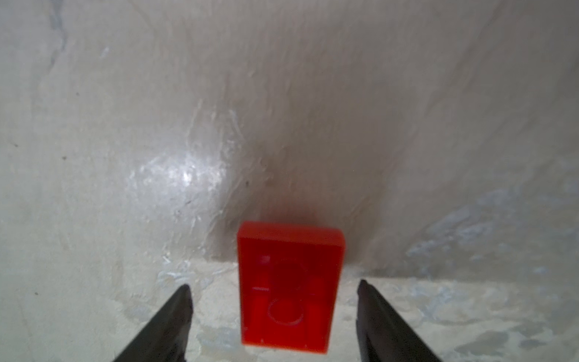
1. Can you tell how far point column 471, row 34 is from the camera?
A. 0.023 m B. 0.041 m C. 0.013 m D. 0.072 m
D
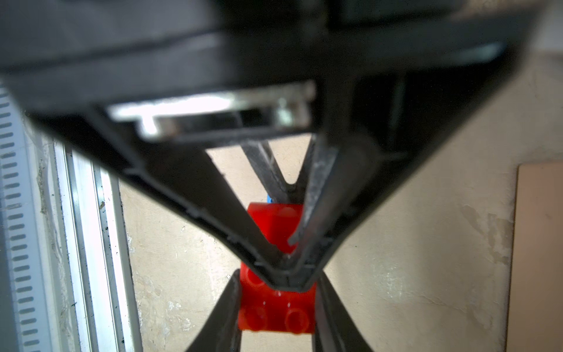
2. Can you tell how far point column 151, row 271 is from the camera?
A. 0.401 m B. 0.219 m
B
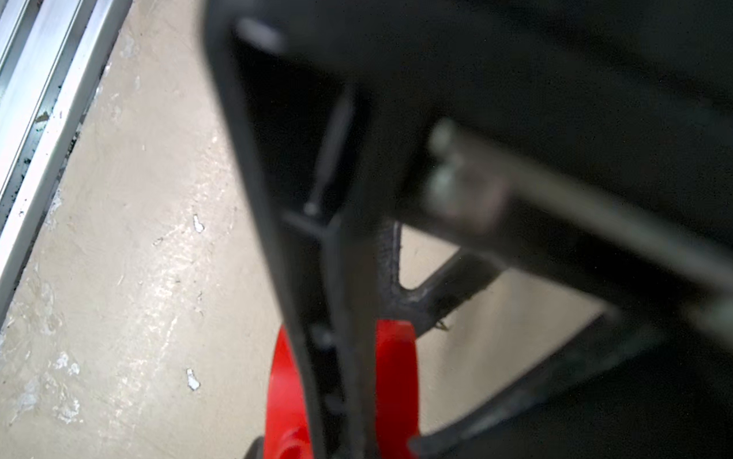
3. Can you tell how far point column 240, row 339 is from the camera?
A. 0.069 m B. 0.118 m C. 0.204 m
C
